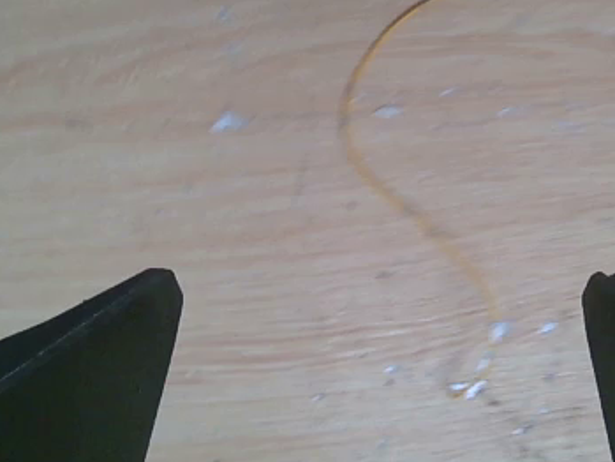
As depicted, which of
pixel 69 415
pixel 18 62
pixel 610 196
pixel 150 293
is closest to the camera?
pixel 69 415

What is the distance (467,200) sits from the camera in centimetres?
30.0

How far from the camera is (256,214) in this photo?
29.6cm

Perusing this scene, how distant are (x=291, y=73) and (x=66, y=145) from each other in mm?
95

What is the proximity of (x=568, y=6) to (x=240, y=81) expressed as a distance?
0.143 m

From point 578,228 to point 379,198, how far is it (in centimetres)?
9.4

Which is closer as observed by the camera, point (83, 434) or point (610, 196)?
point (83, 434)

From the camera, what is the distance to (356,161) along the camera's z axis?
294 millimetres

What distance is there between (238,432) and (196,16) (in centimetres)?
18.1

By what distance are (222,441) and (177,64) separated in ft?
0.544

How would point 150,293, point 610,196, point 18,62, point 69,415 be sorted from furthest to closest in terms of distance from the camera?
point 610,196 → point 18,62 → point 150,293 → point 69,415

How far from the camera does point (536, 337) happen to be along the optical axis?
0.316 meters

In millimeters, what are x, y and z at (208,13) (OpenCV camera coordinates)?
(-39, -87, 278)

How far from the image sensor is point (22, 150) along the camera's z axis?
28.6 cm

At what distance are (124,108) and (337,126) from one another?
0.283ft

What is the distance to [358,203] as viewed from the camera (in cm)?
29.8

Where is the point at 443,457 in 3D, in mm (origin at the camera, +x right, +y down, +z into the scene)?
(64, 107, 326)

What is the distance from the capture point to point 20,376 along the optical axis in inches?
3.63

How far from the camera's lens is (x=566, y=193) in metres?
0.302

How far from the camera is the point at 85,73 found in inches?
11.06

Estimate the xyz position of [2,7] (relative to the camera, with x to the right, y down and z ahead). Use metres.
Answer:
(-0.117, -0.086, 0.274)

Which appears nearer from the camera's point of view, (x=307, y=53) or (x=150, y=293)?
(x=150, y=293)

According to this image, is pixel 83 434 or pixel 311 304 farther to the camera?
pixel 311 304
